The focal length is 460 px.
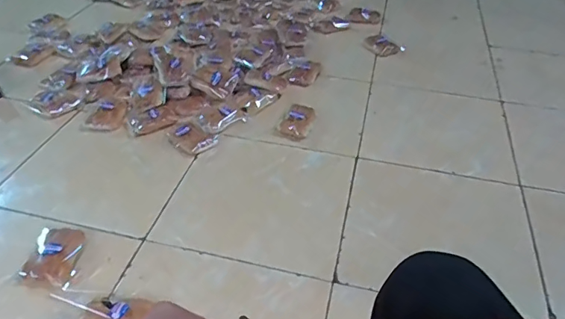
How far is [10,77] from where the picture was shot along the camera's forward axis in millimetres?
1471

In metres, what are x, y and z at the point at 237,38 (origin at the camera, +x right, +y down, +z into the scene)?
(-0.162, -0.437, 1.667)

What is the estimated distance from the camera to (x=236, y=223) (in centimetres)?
102.7

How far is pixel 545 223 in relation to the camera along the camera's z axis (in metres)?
1.062

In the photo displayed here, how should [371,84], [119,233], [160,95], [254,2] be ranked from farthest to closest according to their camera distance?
[254,2] > [371,84] > [160,95] > [119,233]

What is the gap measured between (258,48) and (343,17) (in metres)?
0.529

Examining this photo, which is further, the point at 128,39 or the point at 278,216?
the point at 128,39

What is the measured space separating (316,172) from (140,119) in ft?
1.711

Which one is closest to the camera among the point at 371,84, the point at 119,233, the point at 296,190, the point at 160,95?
the point at 119,233

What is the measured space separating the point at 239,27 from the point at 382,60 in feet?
1.815

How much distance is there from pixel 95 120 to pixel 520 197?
1.132m

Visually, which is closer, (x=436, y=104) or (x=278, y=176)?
(x=278, y=176)

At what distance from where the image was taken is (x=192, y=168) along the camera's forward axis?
113.1 centimetres

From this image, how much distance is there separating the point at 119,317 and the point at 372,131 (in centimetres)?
89.7

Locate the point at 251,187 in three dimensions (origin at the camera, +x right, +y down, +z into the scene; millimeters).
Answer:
(-77, 68, 1114)

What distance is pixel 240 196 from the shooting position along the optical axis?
1.094 metres

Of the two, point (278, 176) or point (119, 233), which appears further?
point (278, 176)

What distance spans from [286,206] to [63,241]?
48.8 cm

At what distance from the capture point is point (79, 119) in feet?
4.225

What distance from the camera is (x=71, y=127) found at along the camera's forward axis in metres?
1.258

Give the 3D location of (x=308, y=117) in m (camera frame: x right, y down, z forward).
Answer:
(0.073, -0.117, 1.292)

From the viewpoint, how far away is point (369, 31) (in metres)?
1.819

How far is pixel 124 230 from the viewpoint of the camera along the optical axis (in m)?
0.989
